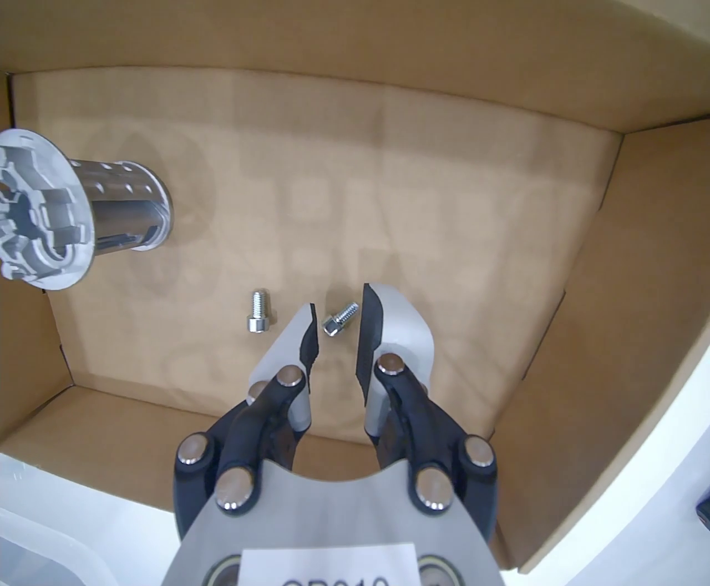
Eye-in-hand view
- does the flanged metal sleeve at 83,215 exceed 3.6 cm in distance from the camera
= yes
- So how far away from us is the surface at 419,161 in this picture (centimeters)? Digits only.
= 11.7
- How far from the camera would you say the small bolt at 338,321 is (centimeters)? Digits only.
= 14.0
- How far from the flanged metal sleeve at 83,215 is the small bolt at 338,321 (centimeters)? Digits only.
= 10.8
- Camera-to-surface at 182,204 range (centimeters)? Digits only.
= 13.4
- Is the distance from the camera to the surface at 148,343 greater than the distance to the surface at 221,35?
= yes
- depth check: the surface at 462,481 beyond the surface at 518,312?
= no
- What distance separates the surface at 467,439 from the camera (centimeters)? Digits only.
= 6.9
